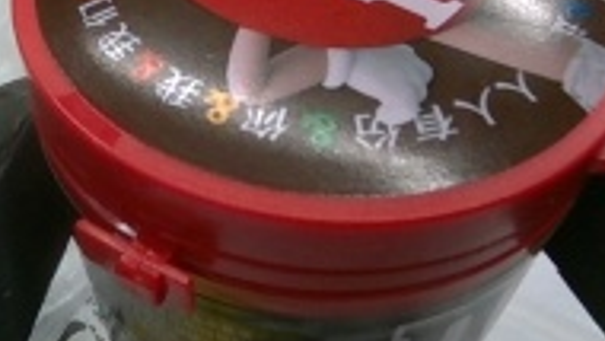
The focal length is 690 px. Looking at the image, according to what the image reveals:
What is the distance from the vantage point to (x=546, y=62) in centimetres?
7.0

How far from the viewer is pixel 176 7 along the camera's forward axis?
7.0 cm

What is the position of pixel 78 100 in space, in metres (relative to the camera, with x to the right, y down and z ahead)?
(-0.021, -0.007, 0.063)

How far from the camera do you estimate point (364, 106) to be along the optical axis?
0.211ft

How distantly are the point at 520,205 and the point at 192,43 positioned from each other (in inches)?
1.34

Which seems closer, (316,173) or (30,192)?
(316,173)

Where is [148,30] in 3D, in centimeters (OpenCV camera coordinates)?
(-1.6, -1.4, 6.8)

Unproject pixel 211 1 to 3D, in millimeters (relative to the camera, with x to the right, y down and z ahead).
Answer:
(-10, -18, 71)

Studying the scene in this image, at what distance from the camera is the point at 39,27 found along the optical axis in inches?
2.68

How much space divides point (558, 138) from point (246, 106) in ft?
0.094

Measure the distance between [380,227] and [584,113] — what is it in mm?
24

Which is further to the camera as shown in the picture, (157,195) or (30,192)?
(30,192)

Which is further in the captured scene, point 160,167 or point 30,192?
point 30,192

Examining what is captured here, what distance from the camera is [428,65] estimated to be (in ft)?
0.224

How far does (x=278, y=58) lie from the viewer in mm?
67

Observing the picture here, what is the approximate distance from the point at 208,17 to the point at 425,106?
0.024 metres

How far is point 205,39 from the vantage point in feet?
0.223

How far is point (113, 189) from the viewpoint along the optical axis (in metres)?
0.064

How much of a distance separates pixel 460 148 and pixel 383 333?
2.1 cm

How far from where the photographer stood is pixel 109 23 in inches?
2.71
